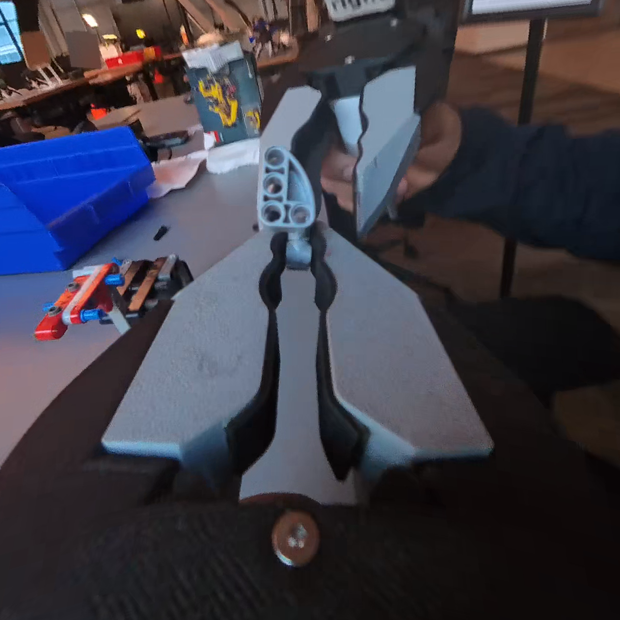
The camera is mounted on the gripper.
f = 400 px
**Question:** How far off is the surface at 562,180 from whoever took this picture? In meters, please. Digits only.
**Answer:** 0.281

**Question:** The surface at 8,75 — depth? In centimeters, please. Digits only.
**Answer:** 284.1

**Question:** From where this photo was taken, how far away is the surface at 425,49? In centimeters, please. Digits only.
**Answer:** 19.3

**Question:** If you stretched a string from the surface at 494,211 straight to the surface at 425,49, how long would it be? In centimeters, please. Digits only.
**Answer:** 14.4

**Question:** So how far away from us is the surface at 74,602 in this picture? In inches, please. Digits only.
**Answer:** 1.9

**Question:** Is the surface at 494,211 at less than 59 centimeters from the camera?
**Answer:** yep

